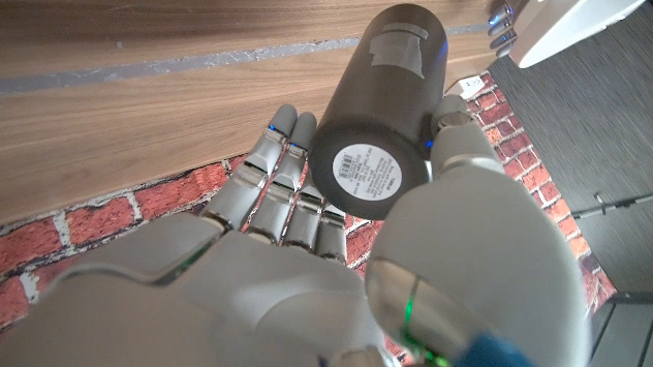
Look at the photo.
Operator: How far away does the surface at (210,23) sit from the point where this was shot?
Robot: 0.266 metres.
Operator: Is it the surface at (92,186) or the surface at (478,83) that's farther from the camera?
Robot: The surface at (478,83).
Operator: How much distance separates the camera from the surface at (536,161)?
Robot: 0.907 metres.
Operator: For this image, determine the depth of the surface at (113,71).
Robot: 0.262 metres.
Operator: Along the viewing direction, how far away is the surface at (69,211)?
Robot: 0.427 metres.
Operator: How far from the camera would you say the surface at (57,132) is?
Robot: 0.291 metres.
